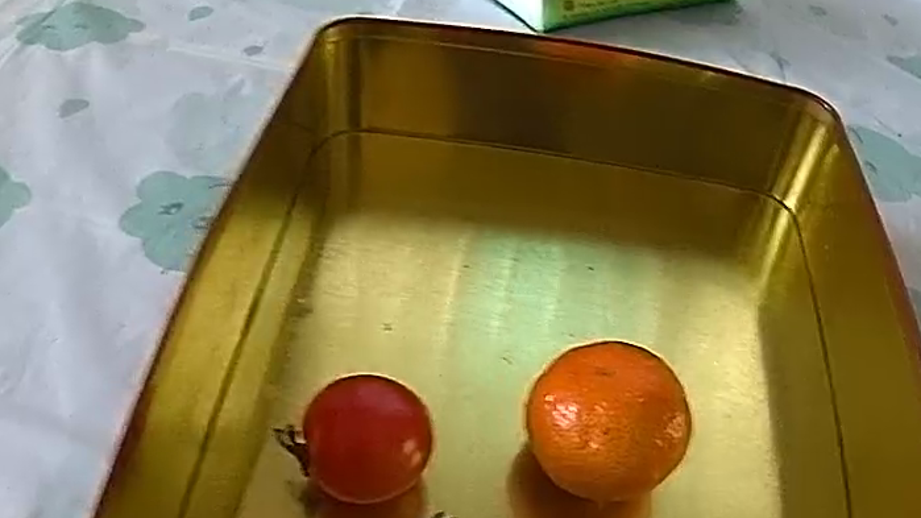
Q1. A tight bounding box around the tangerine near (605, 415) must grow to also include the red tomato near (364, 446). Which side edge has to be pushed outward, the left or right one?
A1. Left

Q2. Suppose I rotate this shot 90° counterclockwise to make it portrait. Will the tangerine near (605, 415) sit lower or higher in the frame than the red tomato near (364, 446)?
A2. Higher

